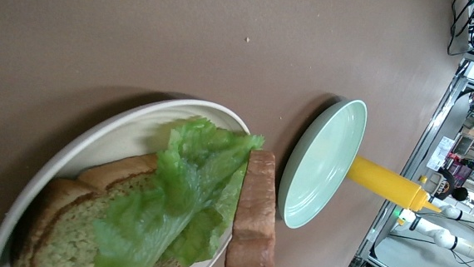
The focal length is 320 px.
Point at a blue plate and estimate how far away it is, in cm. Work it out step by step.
Pixel: (322, 157)
Edge pixels: (285, 223), (353, 101)
Apparent span = sqrt((353 - 285)^2 + (223 - 101)^2) = 140 px
Real span ≈ 19.0 cm
Depth = focal length * real span / apparent span = 320 * 19.0 / 140 = 43.4 cm
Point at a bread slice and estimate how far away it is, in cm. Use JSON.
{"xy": [52, 261], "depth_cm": 17.4}
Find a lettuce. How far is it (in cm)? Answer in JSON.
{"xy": [178, 220], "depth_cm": 20.6}
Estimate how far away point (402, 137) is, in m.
0.970
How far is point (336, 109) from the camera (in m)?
0.390
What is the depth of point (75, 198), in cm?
16.9
